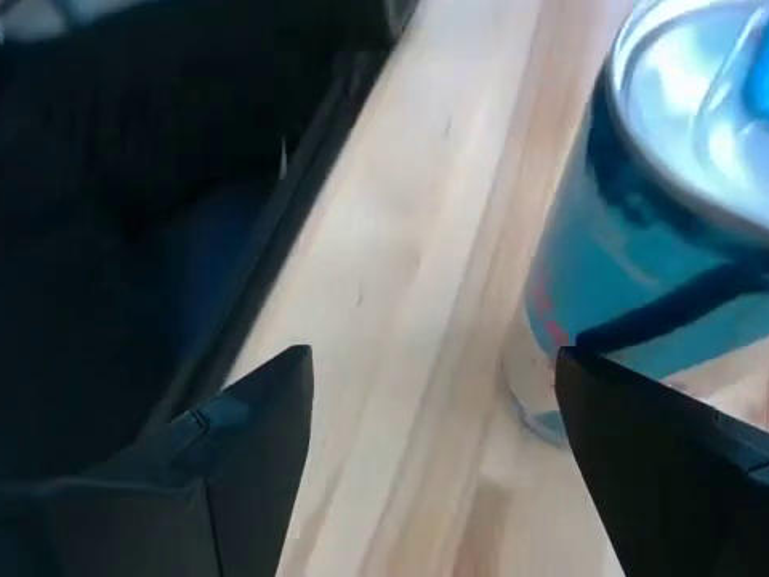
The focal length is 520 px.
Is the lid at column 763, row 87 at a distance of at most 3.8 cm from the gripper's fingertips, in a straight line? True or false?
False.
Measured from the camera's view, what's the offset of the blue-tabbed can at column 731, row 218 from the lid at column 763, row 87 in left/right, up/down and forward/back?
Left: 0.9 cm, down: 1.9 cm, back: 0.7 cm.
